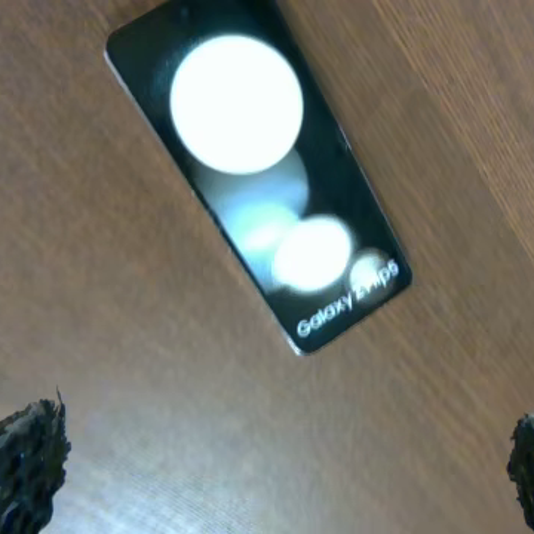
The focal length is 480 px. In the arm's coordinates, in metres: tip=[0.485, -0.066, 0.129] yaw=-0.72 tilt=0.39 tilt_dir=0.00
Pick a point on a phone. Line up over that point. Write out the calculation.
Phone: at (203, 58)
Where the gripper would land: (207, 278)
Offset right in the picture ≈ 0.001 m
Offset up in the picture ≈ 0.099 m
Picture right, in the arm's axes = (cos(yaw), sin(yaw)) = (cos(-0.72), sin(-0.72)) = (0.752, -0.659)
Picture up, in the arm's axes = (-sin(yaw), cos(yaw)) = (0.659, 0.752)
Move = offset right * picture right + offset up * picture up = 0.001 * (0.752, -0.659) + 0.099 * (0.659, 0.752) = (0.066, 0.074) m
Target = tip + move = (0.485, -0.066) + (0.066, 0.074) = (0.551, 0.008) m
Distance to move = sqrt(0.066^2 + 0.074^2) = 0.099 m
Already lined up (within 0.02 m)? 0.099 >= 0.02, so no
